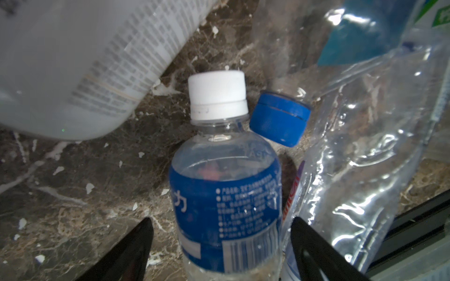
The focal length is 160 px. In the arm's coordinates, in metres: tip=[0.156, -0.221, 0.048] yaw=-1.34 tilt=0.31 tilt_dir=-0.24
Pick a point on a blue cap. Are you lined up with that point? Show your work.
Blue cap: pixel (280, 116)
Spot straight below the gripper: (219, 227)
Error right in the picture ≈ 0.031 m
Error up in the picture ≈ 0.062 m
Picture right, in the arm's axes = (cos(yaw), sin(yaw)) = (cos(-1.34), sin(-1.34)) = (0.229, -0.973)
Picture up, in the arm's axes = (-sin(yaw), cos(yaw)) = (0.973, 0.229)
Move = error right × picture right + error up × picture up = 0.031 × (0.229, -0.973) + 0.062 × (0.973, 0.229) = (0.067, -0.016) m
Goal = tip + move = (0.156, -0.221) + (0.067, -0.016) = (0.223, -0.237) m
Distance to move = √(0.067² + (-0.016)²) = 0.069 m
Lined up (within 0.02 m)? 0.069 ≥ 0.02, so no
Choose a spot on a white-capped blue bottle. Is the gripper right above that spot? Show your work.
White-capped blue bottle: pixel (225, 175)
Spot straight below the gripper: (219, 227)
Error right in the picture ≈ 0.000 m
Error up in the picture ≈ 0.039 m
Picture right, in the arm's axes = (cos(yaw), sin(yaw)) = (cos(-1.34), sin(-1.34)) = (0.229, -0.973)
Picture up, in the arm's axes = (-sin(yaw), cos(yaw)) = (0.973, 0.229)
Move = error right × picture right + error up × picture up = 0.000 × (0.229, -0.973) + 0.039 × (0.973, 0.229) = (0.038, 0.009) m
Goal = tip + move = (0.156, -0.221) + (0.038, 0.009) = (0.194, -0.212) m
Distance to move = √(0.038² + 0.009²) = 0.039 m
Lined up (within 0.02 m)? 0.039 ≥ 0.02, so no
